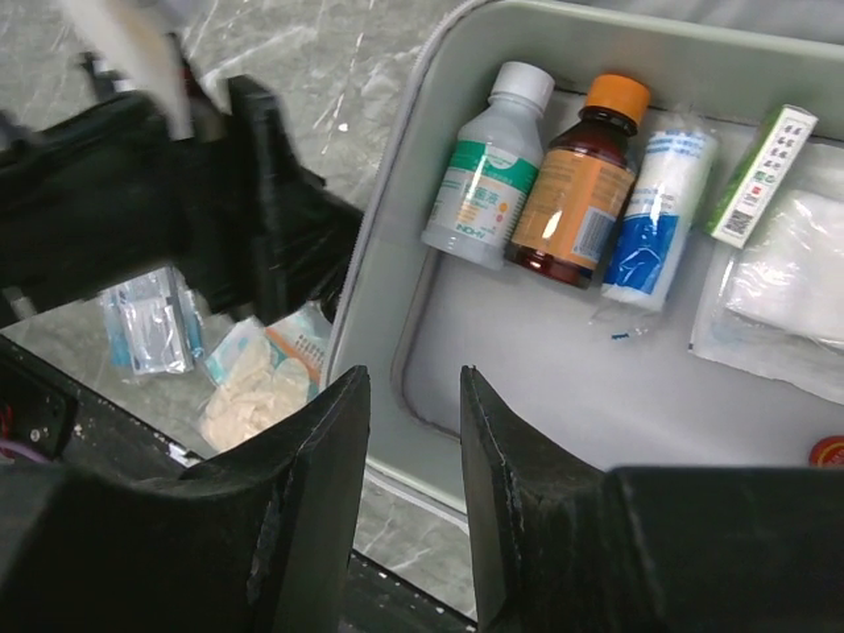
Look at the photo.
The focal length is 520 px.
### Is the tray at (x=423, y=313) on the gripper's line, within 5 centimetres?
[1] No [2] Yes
[1]

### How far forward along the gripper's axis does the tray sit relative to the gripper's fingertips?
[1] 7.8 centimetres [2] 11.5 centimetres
[2]

